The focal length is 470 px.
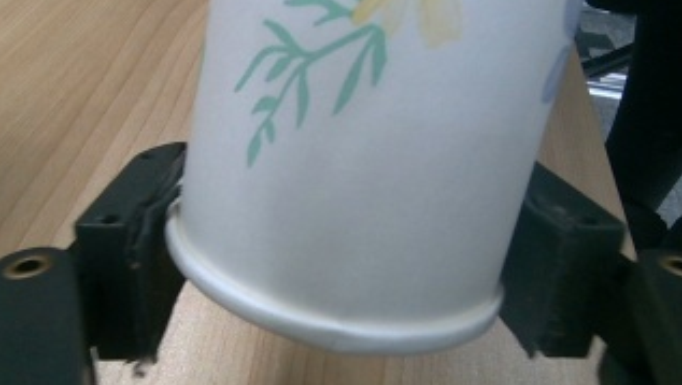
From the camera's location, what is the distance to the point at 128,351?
7.7cm

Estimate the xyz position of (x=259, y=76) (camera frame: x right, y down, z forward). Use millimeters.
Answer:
(-11, -16, 62)

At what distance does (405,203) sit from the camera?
2.55 inches

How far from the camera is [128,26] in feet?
0.77

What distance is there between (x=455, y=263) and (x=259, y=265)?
2.9cm

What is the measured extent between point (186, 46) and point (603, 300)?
0.704 ft

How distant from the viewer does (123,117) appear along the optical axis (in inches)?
7.76

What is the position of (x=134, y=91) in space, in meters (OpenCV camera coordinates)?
(-0.096, -0.047, 0.208)

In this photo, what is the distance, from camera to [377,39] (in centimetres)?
5.8

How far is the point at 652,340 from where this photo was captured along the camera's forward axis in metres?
0.07

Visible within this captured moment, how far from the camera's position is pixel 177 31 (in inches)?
9.37

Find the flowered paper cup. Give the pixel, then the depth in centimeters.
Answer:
(360,130), 6.1 centimeters

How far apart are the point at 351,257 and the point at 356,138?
17 millimetres

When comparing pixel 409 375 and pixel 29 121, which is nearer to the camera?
pixel 409 375

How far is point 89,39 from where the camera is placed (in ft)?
0.74

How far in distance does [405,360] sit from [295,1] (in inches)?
4.91

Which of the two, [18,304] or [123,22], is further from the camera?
[123,22]

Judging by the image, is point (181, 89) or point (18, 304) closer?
point (18, 304)
